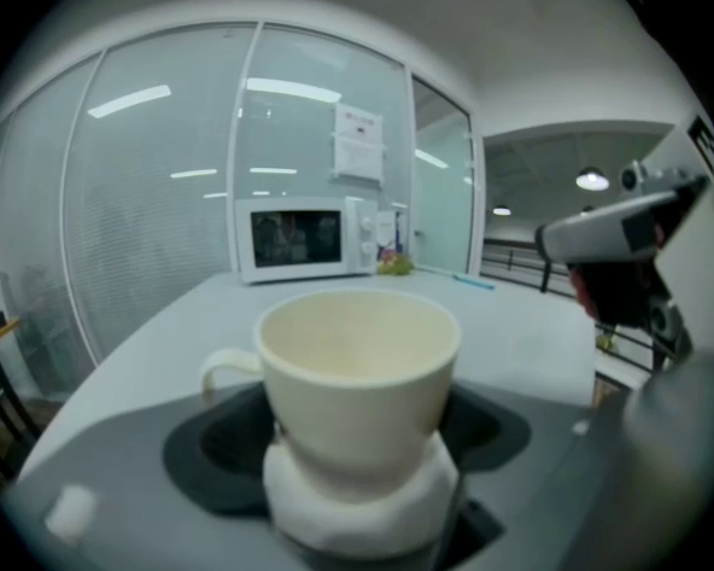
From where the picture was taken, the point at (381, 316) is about 13.0 centimeters away.
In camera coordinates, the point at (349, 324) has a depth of 13.2 centimeters.
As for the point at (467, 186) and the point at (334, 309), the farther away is the point at (467, 186).
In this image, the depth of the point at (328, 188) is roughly 91.3 centimeters.
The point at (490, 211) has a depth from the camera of 479.2 centimeters.
